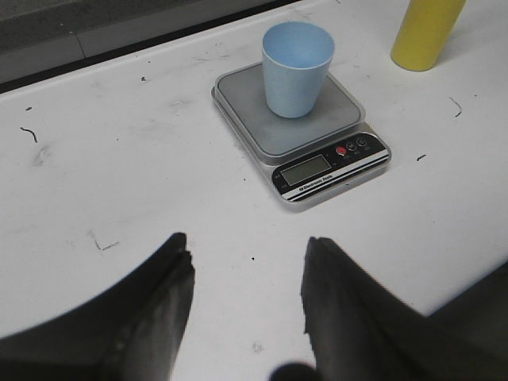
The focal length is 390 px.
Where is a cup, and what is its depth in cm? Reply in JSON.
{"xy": [298, 48], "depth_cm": 43.4}
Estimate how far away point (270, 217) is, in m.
0.415
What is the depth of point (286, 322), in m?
0.352
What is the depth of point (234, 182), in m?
0.440
